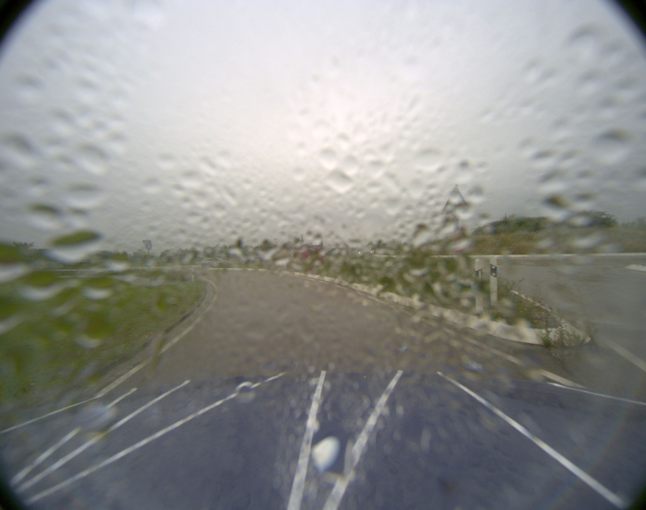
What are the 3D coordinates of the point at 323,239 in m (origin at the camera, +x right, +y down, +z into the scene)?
(-0.07, -2.97, 37.85)

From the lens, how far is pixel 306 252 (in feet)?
104

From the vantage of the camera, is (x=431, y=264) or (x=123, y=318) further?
(x=431, y=264)

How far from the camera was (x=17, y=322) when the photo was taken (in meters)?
6.73

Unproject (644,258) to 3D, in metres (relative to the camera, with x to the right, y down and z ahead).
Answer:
(20.18, 0.08, 14.30)

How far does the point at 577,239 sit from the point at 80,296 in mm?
34497

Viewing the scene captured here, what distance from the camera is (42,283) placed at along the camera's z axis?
3.25 metres

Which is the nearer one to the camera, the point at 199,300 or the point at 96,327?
the point at 96,327

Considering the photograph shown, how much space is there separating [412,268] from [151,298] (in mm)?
12832

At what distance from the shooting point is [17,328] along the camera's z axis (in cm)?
625

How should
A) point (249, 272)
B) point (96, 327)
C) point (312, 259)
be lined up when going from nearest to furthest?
point (96, 327) → point (249, 272) → point (312, 259)

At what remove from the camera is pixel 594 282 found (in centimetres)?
800

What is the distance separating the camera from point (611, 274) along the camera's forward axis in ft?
30.1

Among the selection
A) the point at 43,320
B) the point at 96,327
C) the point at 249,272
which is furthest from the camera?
the point at 249,272

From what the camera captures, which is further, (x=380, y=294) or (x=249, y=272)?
(x=249, y=272)

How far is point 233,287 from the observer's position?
13.2 m

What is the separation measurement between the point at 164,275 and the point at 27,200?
19664 millimetres

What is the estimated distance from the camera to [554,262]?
59.0ft

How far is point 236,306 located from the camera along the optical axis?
8.26 meters

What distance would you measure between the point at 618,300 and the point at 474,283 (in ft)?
14.3

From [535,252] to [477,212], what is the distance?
17.7 metres

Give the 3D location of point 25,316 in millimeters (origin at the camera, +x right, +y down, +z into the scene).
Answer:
(-9806, 1927, 7440)

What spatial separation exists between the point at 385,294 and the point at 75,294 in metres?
15.7
